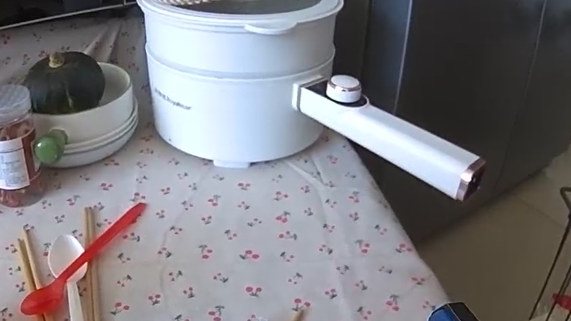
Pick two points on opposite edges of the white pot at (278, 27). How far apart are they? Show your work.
True span ≈ 21.0 cm
Edge pixels: (146, 43), (335, 16)
Apparent span = √((335 - 146)² + (43 - 16)²) = 191 px
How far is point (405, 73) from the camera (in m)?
0.641
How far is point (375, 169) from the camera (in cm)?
71.9
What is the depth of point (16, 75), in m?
0.729
